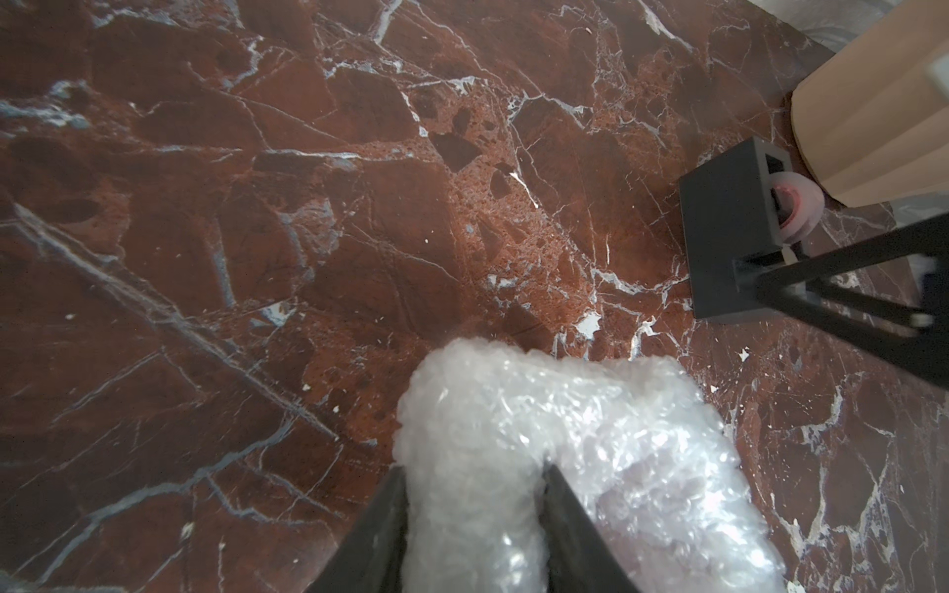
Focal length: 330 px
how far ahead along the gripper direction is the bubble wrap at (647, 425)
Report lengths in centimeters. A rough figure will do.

About 1cm along the axis.

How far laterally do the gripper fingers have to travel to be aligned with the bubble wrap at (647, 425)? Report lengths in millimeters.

Estimate: 53mm to the right.

